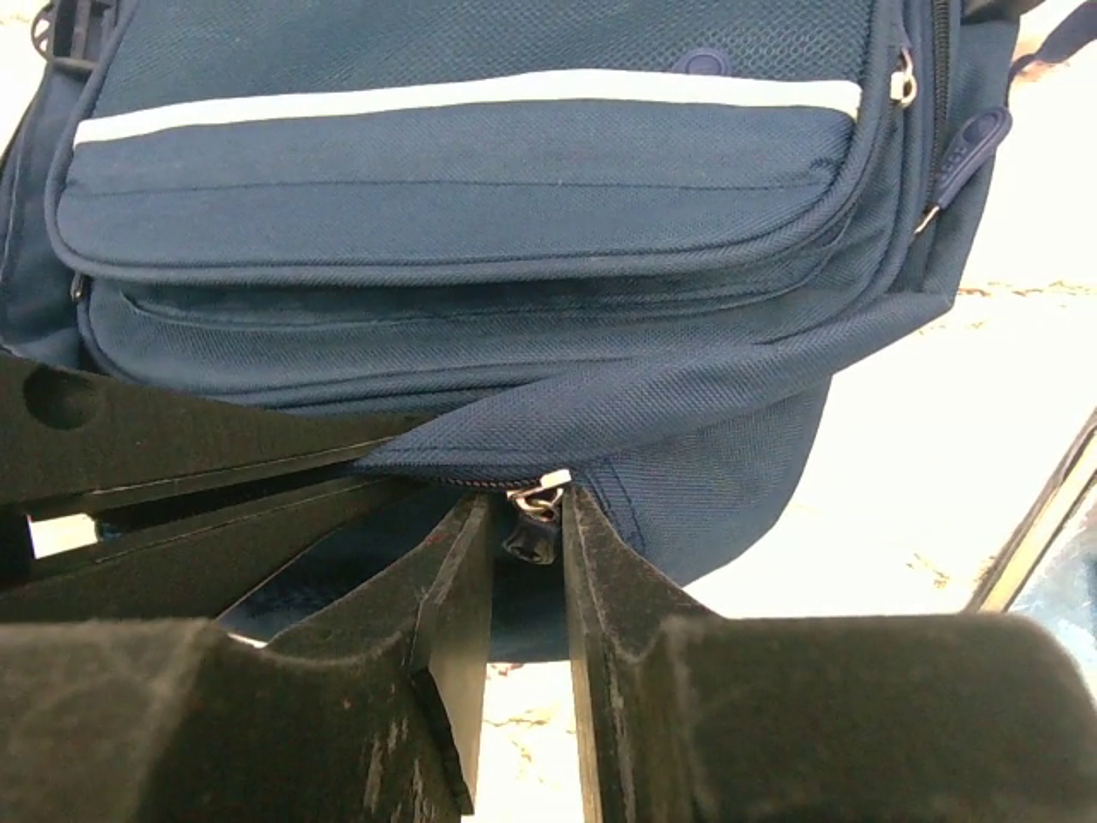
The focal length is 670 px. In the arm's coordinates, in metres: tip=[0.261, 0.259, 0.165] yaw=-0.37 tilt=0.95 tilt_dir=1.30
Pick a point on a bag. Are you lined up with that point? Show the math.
Bag: at (595, 232)
Going straight down, the gripper lands at: (527, 504)
Offset right in the image ≈ 0.017 m
Offset up in the image ≈ 0.059 m
Image right, in the arm's axes = (cos(yaw), sin(yaw)) = (cos(-0.37), sin(-0.37)) = (0.932, -0.362)
Image up, in the arm's axes = (-sin(yaw), cos(yaw)) = (0.362, 0.932)
Move = offset right · image right + offset up · image up = 0.017 · (0.932, -0.362) + 0.059 · (0.362, 0.932) = (0.037, 0.049) m
Goal = tip + move = (0.261, 0.259) + (0.037, 0.049) = (0.298, 0.308) m
Distance to move = √(0.037² + 0.049²) = 0.061 m
Lined up (within 0.02 m)? 0.061 ≥ 0.02, so no
